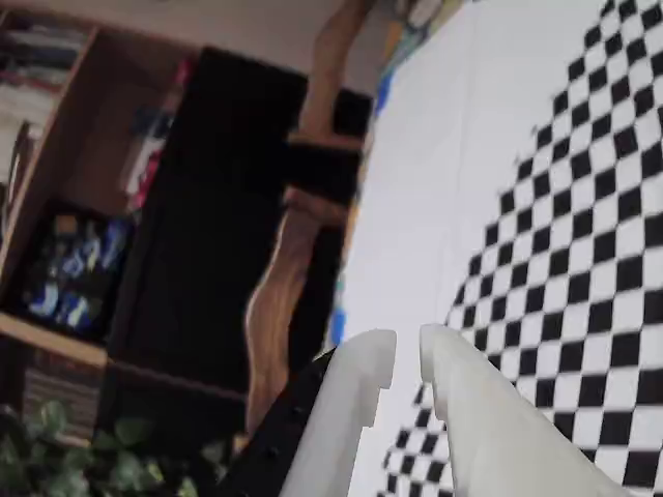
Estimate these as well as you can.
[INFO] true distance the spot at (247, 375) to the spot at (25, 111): 34.1 inches
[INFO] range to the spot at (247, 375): 42.9 inches
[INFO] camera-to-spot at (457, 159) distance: 19.0 inches
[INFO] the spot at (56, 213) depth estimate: 48.4 inches
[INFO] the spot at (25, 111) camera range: 44.7 inches
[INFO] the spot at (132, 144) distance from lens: 54.3 inches
